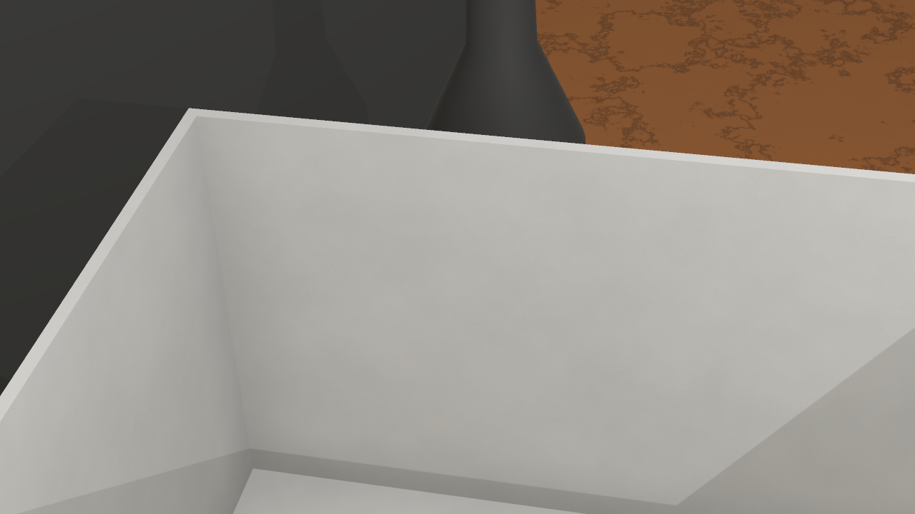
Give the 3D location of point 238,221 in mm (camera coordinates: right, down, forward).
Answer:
(-100, -16, 708)

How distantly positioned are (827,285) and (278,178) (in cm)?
24.3

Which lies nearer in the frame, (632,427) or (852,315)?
(852,315)

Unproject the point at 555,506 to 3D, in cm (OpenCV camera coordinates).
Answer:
(4.9, 12.5, 77.8)

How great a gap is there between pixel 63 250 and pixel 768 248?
601 mm

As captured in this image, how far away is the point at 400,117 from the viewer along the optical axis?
46.71 inches

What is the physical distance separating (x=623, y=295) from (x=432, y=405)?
12.2 cm

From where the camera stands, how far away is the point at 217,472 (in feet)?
2.474

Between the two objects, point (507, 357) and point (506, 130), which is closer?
point (506, 130)

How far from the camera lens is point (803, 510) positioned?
29.24 inches

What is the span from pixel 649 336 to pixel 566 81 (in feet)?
6.577

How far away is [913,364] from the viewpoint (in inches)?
26.58

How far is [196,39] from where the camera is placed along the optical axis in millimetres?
1059

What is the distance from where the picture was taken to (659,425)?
28.70 inches

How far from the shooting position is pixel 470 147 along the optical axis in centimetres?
65.5

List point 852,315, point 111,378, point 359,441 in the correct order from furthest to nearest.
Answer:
point 359,441 → point 852,315 → point 111,378

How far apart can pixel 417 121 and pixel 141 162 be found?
0.728ft

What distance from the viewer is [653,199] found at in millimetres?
652

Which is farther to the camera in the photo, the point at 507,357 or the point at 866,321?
the point at 507,357

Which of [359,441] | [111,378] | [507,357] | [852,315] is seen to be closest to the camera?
[111,378]

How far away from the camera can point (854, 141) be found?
2.494m

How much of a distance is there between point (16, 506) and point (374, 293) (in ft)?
0.719

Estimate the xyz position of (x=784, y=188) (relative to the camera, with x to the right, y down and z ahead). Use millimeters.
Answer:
(134, -28, 635)
